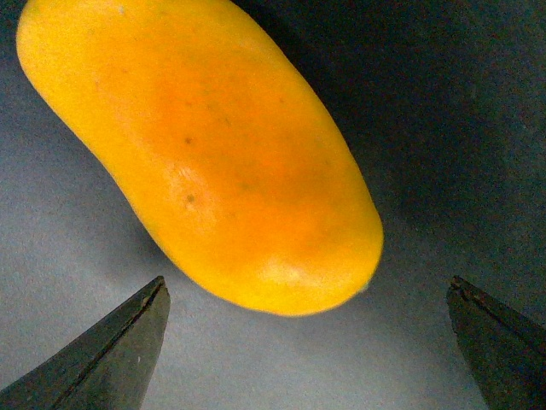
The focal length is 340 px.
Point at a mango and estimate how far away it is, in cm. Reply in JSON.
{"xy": [206, 154], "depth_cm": 7.9}
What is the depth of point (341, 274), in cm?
9.2
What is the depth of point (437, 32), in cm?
13.4
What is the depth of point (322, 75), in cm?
12.8
